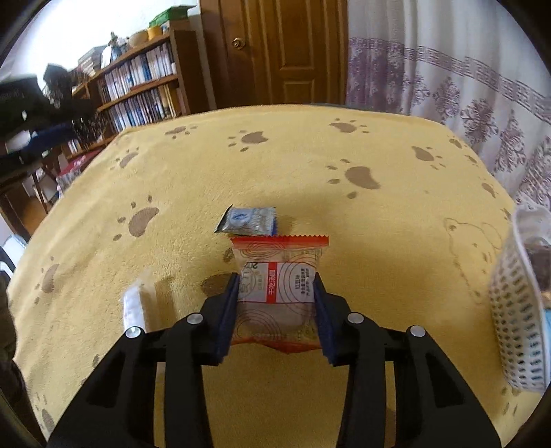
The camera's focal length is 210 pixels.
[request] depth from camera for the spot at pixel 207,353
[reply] 6.1 cm
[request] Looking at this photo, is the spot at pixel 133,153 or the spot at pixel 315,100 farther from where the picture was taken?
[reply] the spot at pixel 315,100
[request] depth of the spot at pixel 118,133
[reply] 112.8 cm
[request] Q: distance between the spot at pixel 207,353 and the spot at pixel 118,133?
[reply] 170.0 cm
